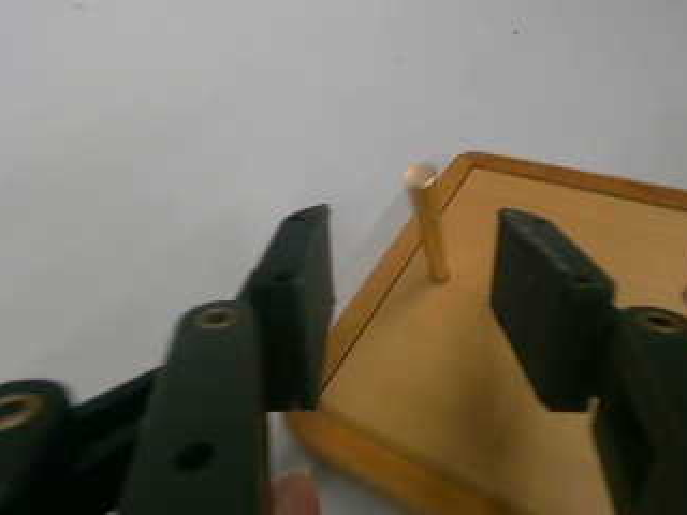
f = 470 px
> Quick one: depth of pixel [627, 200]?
17 cm
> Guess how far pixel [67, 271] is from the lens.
15 cm
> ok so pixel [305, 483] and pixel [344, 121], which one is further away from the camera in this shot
Pixel [344, 121]
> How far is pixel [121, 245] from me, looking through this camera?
16 cm
